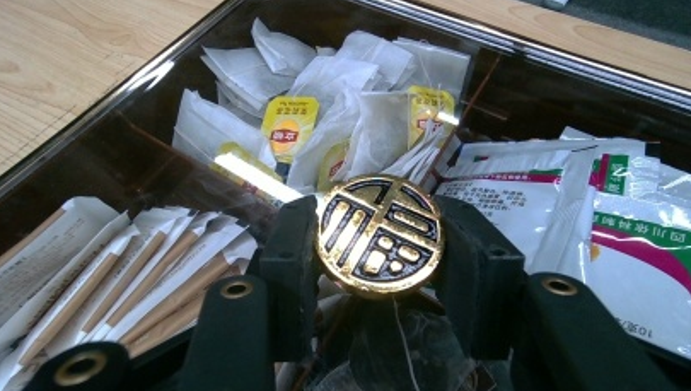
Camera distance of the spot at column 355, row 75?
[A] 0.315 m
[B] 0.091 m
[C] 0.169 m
C
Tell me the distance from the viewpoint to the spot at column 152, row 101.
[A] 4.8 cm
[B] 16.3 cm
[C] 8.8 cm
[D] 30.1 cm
B
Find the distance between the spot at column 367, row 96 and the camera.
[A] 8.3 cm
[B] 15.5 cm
B
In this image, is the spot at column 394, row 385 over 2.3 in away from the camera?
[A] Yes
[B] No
A
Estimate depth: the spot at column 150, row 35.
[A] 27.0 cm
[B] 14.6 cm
A
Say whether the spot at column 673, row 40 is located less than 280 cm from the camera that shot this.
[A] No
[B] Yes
B
